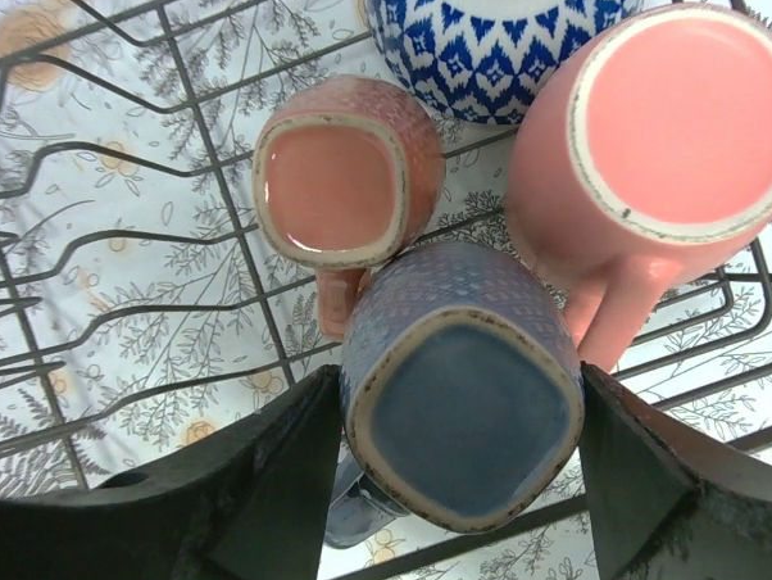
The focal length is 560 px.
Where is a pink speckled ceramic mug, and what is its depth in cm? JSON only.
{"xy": [349, 162], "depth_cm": 15.1}
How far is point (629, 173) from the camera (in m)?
0.13
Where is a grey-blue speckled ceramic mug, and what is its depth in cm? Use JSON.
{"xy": [462, 368], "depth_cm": 11.0}
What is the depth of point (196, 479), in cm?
7.4
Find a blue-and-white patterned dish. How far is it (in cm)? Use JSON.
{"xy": [473, 48], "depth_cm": 19.7}
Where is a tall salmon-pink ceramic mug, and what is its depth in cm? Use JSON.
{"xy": [662, 143], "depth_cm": 13.1}
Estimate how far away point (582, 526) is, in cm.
26.6
